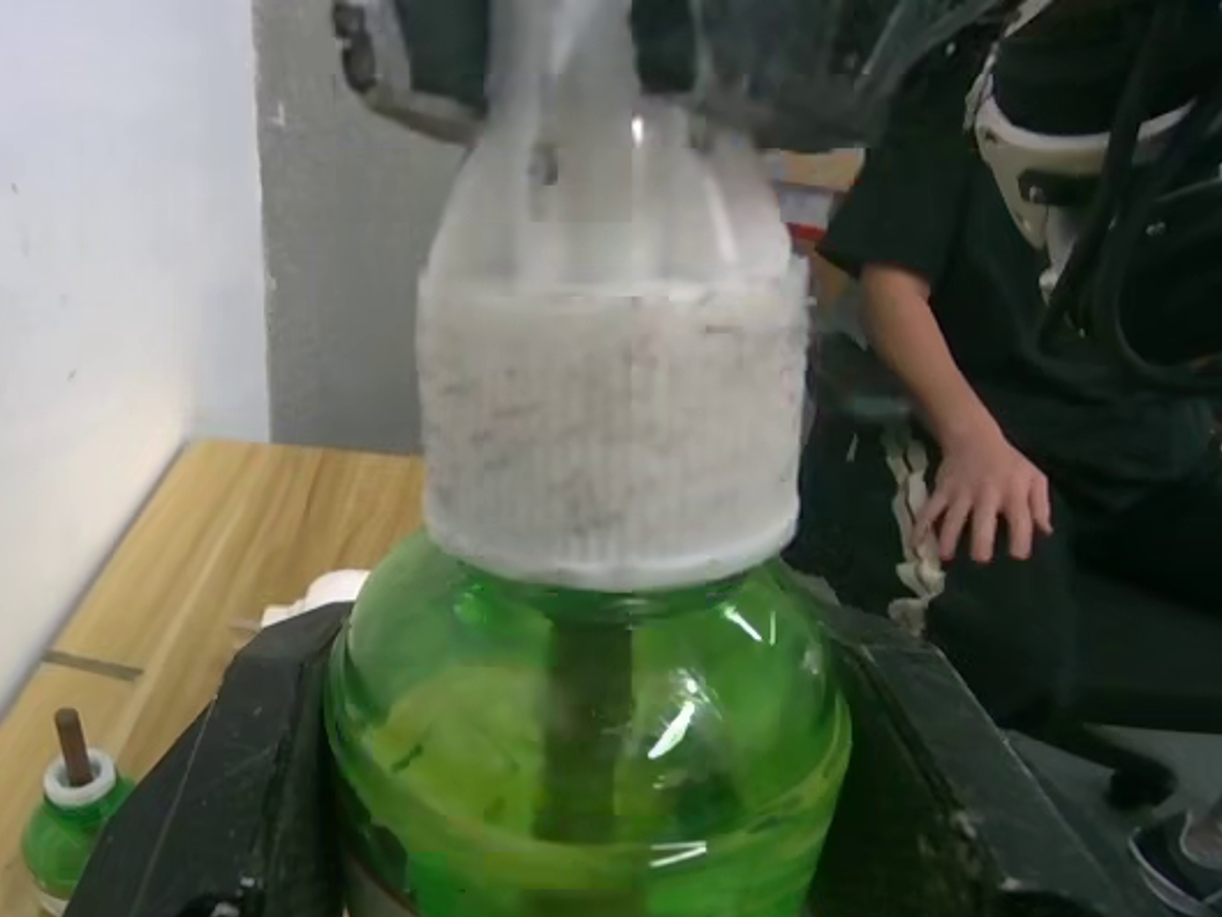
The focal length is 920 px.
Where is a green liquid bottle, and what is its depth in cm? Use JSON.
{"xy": [589, 781], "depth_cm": 6.3}
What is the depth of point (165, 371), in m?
0.53
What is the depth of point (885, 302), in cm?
88.8
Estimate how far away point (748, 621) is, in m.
0.07
